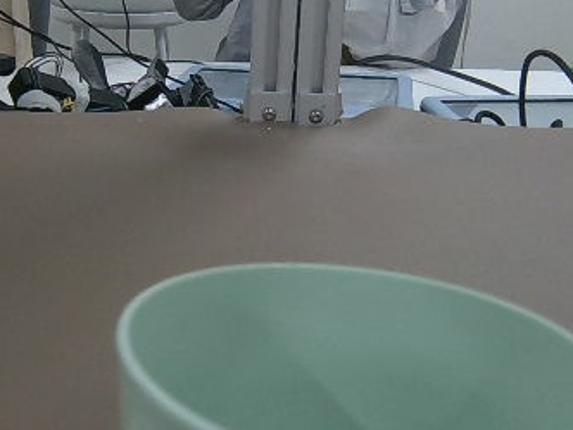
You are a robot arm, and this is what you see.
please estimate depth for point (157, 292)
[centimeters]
~13.6 cm.
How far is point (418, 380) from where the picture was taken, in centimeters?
~15.7 cm.
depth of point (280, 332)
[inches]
~6.2 in.
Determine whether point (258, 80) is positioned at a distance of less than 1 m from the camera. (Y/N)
Y.
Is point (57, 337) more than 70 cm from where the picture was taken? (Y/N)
N.
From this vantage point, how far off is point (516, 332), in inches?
~5.7 in.
